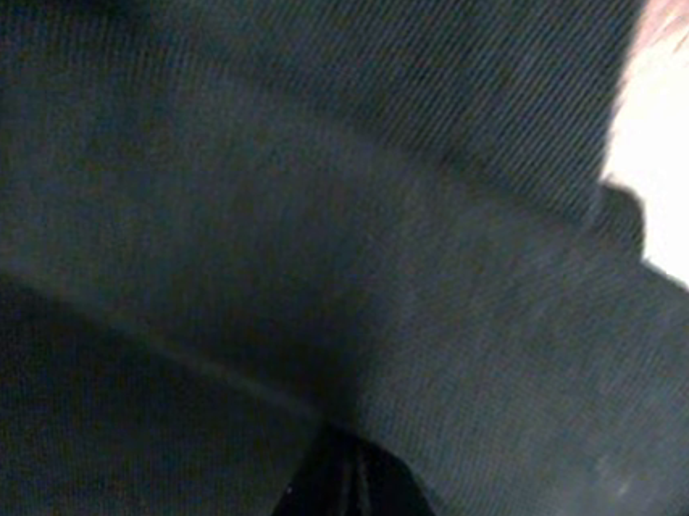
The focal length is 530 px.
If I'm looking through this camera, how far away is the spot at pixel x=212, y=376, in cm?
It's about 9.1 centimetres away.
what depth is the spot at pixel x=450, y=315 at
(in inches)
Maybe 3.3 inches.
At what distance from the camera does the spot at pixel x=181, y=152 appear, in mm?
Estimated at 82 millimetres.
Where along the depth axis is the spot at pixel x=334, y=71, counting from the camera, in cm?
I'd estimate 7.6 centimetres.
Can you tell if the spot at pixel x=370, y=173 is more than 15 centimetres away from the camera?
no
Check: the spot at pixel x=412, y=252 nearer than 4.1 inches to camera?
yes
